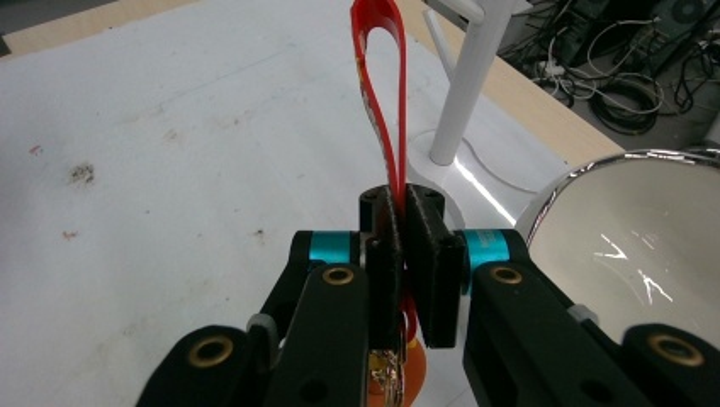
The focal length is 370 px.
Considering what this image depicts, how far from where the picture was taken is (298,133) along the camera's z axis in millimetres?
322

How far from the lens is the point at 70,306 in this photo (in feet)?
0.783

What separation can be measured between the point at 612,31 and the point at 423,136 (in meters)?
1.393

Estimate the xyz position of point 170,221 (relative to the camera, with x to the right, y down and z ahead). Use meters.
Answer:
(-0.140, 0.014, 0.273)

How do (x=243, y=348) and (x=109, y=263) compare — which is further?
(x=109, y=263)

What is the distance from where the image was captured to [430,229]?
0.085m

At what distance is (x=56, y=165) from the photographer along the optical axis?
0.972ft

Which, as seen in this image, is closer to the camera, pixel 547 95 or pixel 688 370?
pixel 688 370

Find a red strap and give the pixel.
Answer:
(382, 94)

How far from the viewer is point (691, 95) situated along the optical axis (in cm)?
132.8

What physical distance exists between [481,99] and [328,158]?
0.159 meters

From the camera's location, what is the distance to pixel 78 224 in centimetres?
27.0

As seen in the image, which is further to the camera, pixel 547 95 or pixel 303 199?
pixel 547 95

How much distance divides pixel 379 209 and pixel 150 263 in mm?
220

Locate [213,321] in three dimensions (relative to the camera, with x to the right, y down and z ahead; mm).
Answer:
(-94, 76, 237)

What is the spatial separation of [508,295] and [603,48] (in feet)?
5.464

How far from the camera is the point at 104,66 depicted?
0.359 metres

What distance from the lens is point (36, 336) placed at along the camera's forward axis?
22.8 centimetres
